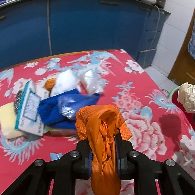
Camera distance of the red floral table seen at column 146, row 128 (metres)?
0.209

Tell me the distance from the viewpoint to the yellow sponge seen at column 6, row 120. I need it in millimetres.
176

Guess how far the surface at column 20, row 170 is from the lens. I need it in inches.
5.5

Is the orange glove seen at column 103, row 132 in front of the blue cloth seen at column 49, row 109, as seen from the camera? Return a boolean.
true

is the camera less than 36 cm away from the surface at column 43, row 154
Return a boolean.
true

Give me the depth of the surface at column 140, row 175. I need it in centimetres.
5.4

